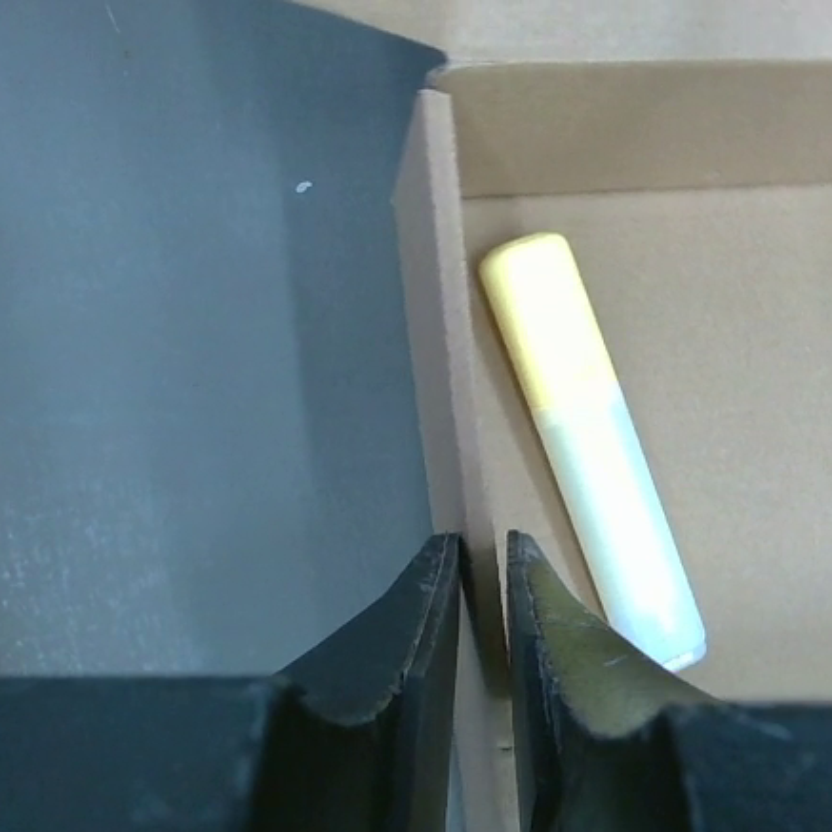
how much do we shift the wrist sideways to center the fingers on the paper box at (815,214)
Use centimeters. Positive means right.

9.7

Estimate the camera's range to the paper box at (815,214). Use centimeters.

21.6

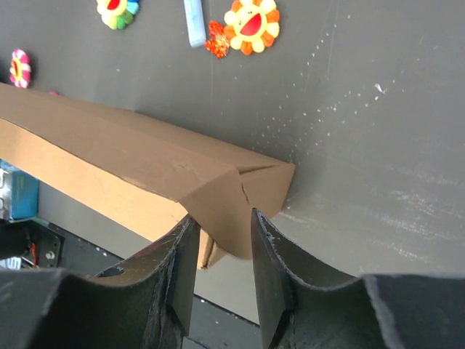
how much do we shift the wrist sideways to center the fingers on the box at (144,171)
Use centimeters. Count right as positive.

-4.8

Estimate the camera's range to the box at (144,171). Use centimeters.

16.6

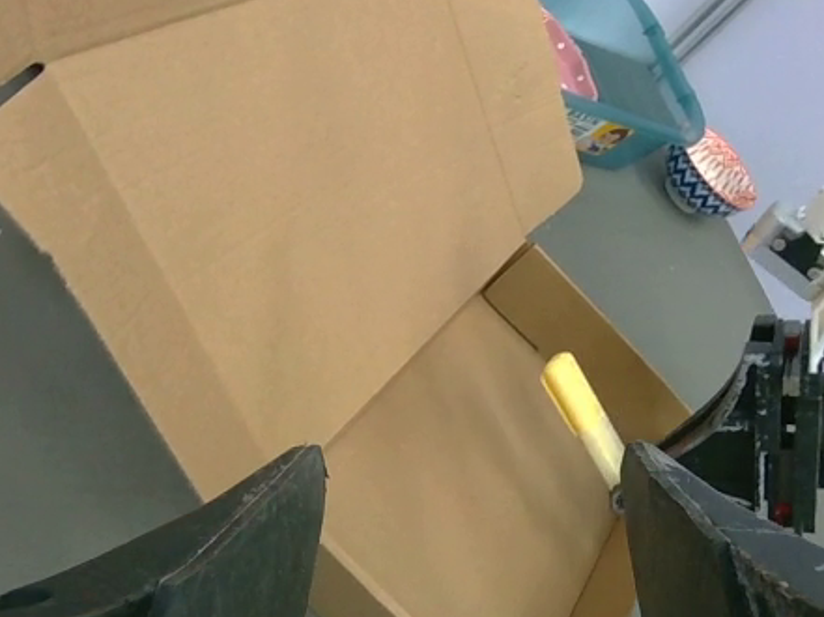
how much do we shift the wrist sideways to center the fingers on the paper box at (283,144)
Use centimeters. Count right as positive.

-8.3

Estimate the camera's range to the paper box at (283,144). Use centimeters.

32.0

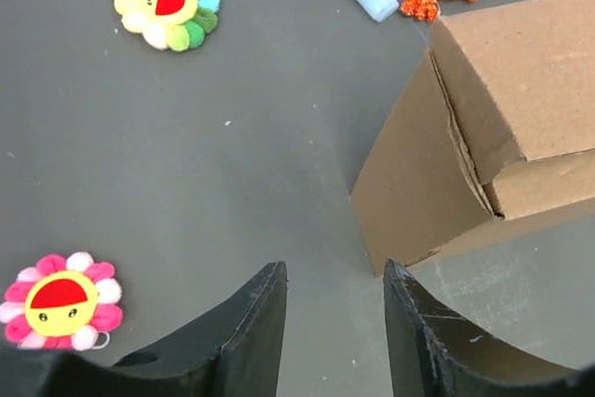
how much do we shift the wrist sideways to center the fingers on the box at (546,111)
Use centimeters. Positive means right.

5.9

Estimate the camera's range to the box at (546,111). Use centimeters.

12.6

